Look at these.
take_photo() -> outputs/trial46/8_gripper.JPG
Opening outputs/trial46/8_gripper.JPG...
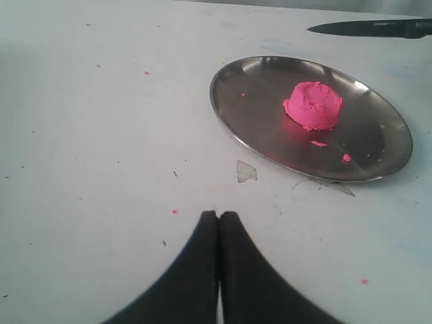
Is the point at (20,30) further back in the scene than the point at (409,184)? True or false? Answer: True.
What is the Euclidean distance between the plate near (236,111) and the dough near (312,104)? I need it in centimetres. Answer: approx 9.4 centimetres
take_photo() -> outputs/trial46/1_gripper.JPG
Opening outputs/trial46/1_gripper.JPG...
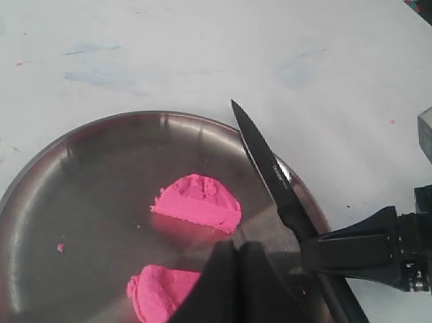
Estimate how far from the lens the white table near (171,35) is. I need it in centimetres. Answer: Around 49.1 centimetres.
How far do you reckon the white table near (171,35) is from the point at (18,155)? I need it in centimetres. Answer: Close to 22.3 centimetres.
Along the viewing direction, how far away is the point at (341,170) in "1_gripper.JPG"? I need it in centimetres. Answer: The camera is 44.0 centimetres from the point at (341,170) in "1_gripper.JPG".
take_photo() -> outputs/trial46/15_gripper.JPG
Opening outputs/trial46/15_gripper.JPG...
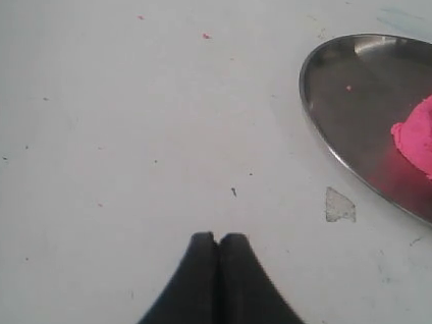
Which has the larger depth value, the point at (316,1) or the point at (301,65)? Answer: The point at (316,1), by depth.
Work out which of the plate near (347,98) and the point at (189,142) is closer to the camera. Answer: Looks like the point at (189,142).
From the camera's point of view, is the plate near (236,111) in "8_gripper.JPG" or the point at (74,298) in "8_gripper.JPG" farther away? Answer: The plate near (236,111) in "8_gripper.JPG" is more distant.
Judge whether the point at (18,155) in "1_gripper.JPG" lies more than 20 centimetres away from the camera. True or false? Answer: True.
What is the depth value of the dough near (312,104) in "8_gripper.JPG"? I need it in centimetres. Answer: 41.0 centimetres from the camera.
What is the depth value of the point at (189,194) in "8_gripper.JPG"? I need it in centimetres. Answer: Looks like 31.0 centimetres.
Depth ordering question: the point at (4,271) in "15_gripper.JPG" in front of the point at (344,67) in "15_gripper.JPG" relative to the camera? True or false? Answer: True.
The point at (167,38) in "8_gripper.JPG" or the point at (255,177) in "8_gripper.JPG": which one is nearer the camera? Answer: That would be the point at (255,177) in "8_gripper.JPG".
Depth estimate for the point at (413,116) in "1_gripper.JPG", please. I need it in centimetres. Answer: Roughly 52.7 centimetres from the viewpoint.
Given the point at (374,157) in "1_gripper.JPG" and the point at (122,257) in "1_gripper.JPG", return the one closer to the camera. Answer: I'd say the point at (122,257) in "1_gripper.JPG".
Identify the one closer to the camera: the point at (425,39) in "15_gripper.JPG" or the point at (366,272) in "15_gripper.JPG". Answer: The point at (366,272) in "15_gripper.JPG", by the look of it.
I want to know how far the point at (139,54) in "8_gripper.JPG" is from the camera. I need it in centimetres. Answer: About 49.3 centimetres.
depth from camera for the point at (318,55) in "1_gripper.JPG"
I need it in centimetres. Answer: Estimated at 54.6 centimetres.
